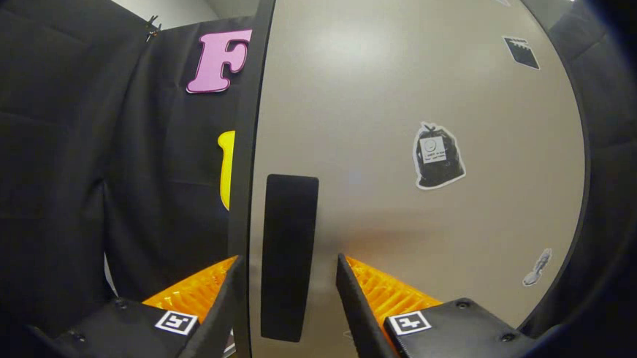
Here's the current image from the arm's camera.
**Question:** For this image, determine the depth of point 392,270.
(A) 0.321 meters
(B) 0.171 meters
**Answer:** (B)

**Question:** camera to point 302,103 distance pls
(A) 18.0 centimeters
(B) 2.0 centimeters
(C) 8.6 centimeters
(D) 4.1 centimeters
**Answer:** (A)

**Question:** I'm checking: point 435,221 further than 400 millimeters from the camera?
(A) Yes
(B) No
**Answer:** (B)

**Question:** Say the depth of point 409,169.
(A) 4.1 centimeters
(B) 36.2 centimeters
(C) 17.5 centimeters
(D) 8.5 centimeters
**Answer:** (C)

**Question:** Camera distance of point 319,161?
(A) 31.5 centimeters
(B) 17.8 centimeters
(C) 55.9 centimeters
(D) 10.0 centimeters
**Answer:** (B)

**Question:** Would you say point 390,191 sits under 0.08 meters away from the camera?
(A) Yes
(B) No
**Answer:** (B)

